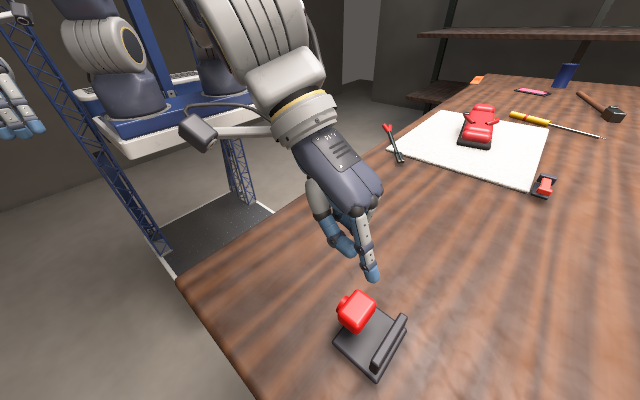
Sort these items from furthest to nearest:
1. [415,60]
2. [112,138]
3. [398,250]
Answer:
[415,60], [112,138], [398,250]

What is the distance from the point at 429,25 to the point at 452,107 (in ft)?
7.92

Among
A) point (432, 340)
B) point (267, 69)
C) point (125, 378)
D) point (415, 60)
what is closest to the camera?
point (267, 69)

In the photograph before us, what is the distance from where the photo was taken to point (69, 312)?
113.1 centimetres

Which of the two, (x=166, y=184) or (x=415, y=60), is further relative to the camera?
(x=415, y=60)

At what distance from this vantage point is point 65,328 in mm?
1071

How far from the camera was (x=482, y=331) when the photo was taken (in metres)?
0.34

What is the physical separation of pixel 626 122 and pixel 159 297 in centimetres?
219.7

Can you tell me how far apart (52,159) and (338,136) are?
2712 mm

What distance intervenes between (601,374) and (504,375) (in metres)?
0.12

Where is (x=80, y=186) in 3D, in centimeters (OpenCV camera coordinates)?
(-207.3, -11.7, 202.2)

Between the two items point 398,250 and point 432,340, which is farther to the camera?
point 398,250

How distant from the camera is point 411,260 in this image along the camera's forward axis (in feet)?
1.45

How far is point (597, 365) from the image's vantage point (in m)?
0.30

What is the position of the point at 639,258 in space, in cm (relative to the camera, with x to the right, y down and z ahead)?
(58.7, 10.8, 42.9)

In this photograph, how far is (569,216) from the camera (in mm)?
521

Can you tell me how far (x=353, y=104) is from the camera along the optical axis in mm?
3655

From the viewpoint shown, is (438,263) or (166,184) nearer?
(438,263)

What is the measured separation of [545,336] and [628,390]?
81 millimetres

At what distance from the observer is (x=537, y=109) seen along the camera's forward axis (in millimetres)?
1084

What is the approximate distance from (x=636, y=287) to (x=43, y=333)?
1.95 meters

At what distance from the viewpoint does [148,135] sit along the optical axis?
617mm

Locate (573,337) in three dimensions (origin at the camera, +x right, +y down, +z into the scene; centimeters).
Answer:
(35.8, 19.4, 33.0)
